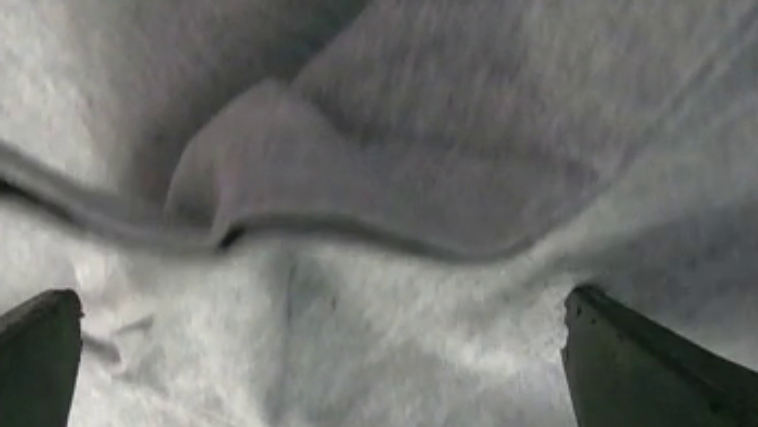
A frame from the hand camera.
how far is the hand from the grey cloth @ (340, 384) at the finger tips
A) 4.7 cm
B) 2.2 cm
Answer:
A
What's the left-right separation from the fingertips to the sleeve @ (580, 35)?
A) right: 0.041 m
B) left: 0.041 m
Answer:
A
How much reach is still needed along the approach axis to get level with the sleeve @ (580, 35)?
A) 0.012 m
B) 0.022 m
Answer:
B
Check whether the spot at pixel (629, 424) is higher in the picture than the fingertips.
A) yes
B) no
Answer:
B
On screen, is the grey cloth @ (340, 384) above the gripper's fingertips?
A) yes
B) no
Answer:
B
